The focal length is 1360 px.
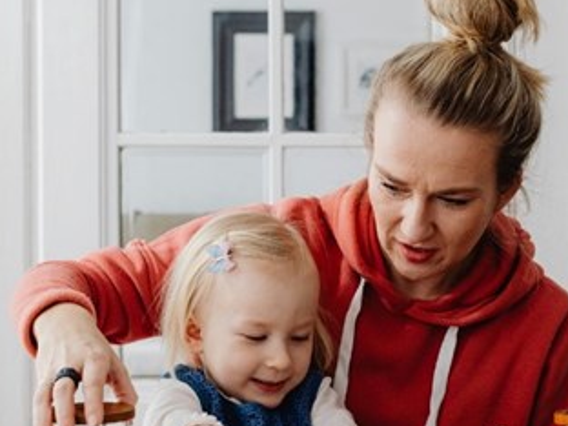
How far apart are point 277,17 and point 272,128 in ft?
0.76

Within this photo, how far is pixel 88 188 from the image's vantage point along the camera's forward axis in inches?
112

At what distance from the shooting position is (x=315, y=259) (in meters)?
1.90

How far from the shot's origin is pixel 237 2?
2891mm

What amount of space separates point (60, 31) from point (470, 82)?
1361mm

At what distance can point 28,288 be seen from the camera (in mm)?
1713

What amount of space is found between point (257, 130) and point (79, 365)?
148 cm

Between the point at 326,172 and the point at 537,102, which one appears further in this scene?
the point at 326,172

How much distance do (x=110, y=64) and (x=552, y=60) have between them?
0.92m

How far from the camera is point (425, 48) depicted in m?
1.78

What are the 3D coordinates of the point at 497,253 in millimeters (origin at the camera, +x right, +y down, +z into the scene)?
(302, 58, 1905)

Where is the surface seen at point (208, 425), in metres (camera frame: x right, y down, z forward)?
(-0.08, 0.23, 1.51)

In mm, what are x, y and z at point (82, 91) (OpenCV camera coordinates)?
(-409, -247, 2853)

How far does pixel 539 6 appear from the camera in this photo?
2.80 m

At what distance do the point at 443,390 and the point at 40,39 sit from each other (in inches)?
54.3

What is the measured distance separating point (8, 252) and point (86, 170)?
0.23 meters

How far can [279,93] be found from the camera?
2.86 meters

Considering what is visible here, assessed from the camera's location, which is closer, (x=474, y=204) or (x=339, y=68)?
(x=474, y=204)

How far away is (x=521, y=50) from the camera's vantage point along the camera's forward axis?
276 cm

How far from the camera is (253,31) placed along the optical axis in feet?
9.45
